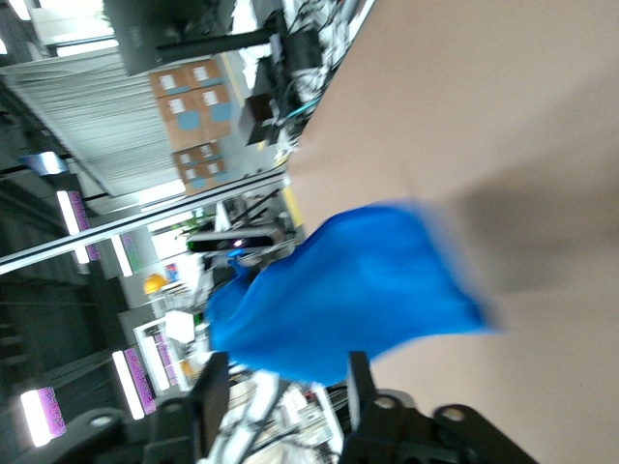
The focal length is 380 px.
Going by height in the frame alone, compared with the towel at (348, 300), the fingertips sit lower.
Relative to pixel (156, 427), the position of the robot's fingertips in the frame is higher.
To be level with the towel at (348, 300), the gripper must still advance 13.4 centimetres.
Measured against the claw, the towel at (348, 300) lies right.
